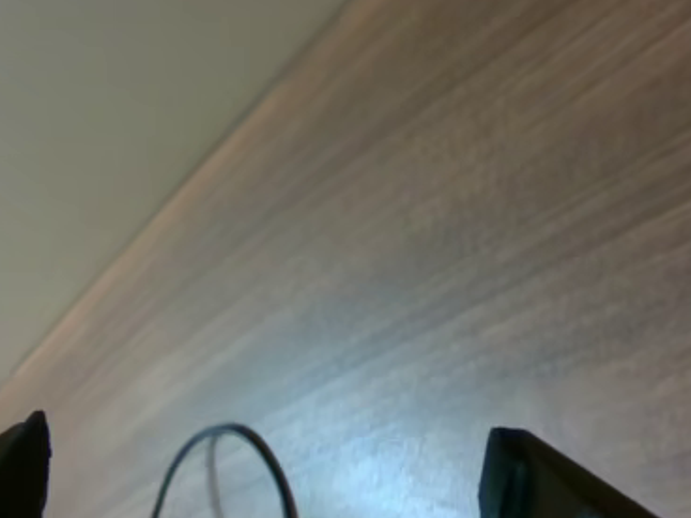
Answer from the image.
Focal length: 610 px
Prompt: Give me the depth of the spot at pixel (x=607, y=273). A rough figure will do.
Response: approximately 29 centimeters

Prompt: Is the spot at pixel (x=522, y=64) nearer to the camera than the spot at pixel (x=658, y=355), or the other way round?
Response: the spot at pixel (x=658, y=355)

Prompt: Checking: how far is the spot at pixel (x=372, y=53) from my camera right now? A rough figure will do.
Response: approximately 41 centimeters

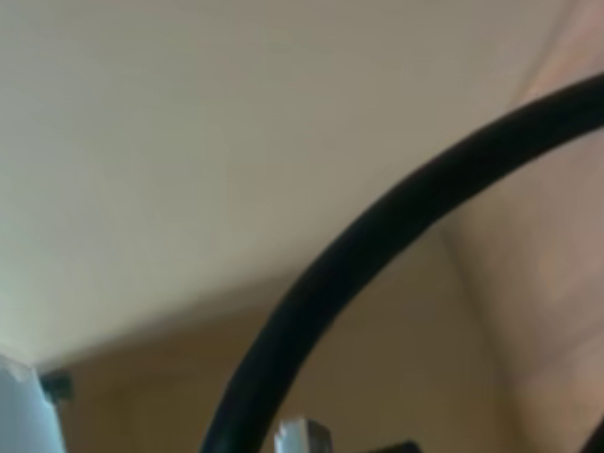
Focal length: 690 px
Prompt: Give me the depth of the spot at pixel (x=560, y=294). A rough figure will do.
Response: approximately 83 centimeters

Prompt: Is the spot at pixel (x=577, y=5) nearer to the camera than the spot at pixel (x=200, y=279), or the other way round?
Response: the spot at pixel (x=577, y=5)

Prompt: Checking: how far is the spot at pixel (x=217, y=317) from my camera right now? A rough figure will do.
Response: approximately 118 centimeters

